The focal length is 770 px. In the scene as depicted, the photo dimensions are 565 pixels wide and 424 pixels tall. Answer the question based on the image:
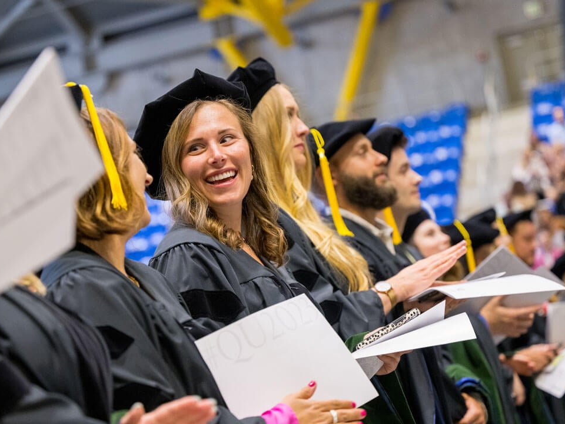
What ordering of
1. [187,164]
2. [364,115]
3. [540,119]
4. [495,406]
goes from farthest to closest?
[364,115] > [540,119] > [495,406] > [187,164]

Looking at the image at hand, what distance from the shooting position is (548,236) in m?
10.2

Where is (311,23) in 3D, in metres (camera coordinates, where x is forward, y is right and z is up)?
(18.54, 0.69, 4.53)

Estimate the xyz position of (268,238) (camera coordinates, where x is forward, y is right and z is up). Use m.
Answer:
(2.75, -0.05, -0.09)

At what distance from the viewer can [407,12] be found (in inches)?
706

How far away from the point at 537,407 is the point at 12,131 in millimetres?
3963

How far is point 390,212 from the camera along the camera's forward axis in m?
4.15

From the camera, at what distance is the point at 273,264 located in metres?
2.71

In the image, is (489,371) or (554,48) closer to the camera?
(489,371)

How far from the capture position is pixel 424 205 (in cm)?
498

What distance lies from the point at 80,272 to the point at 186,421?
0.51 metres

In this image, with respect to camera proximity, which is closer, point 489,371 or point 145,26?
point 489,371

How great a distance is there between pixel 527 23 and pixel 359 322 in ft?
52.3

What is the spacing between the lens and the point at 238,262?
8.08 feet

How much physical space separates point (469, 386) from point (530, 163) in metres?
9.27

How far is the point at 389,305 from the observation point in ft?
9.54

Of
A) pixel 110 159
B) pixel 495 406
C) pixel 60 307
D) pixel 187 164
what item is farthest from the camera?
pixel 495 406

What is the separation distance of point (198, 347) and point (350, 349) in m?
0.72

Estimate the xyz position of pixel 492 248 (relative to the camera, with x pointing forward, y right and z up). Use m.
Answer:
(4.91, 1.34, -0.23)

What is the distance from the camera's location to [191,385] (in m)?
1.88

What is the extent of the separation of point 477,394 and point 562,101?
1316 centimetres

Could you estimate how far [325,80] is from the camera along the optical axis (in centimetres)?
1875

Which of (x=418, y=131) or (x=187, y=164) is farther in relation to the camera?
(x=418, y=131)
